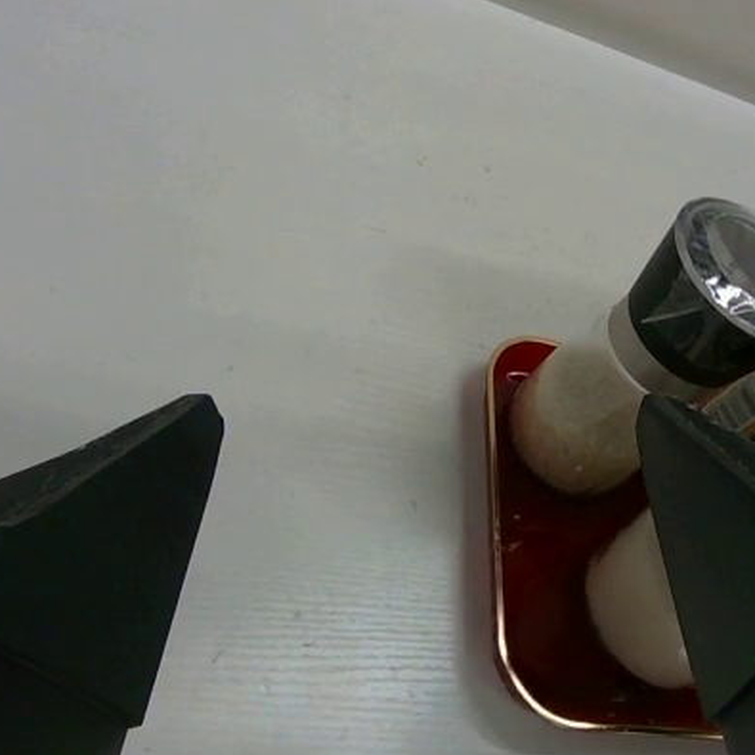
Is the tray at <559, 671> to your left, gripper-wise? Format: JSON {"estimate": false}
